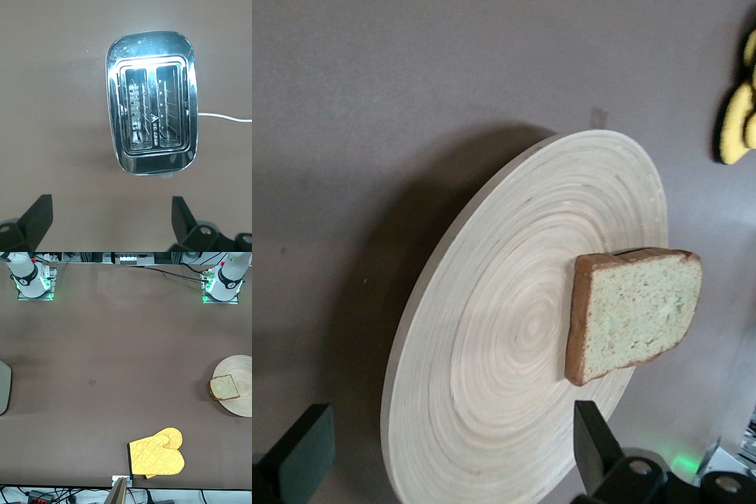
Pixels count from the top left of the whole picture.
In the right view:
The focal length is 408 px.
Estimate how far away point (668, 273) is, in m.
0.358
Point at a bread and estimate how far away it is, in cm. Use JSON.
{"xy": [634, 310], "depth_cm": 35.3}
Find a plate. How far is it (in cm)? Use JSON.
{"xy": [499, 357], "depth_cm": 29.5}
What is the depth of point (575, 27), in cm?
27.4
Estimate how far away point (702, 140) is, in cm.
48.5
